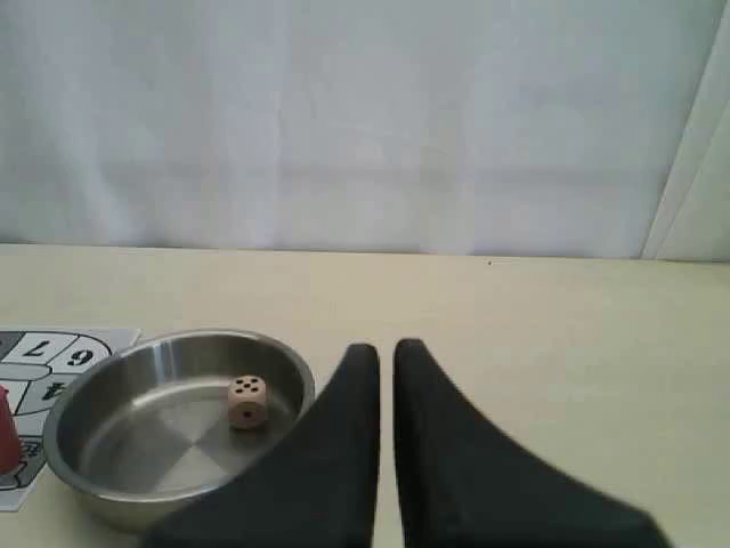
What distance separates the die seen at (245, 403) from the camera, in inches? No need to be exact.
16 in.
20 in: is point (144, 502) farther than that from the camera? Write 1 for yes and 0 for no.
0
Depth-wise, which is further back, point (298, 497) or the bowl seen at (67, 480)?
The bowl seen at (67, 480).
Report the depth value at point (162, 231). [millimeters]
739 mm.
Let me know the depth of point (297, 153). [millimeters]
686 mm.
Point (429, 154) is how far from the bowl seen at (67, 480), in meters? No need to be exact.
0.50 m.
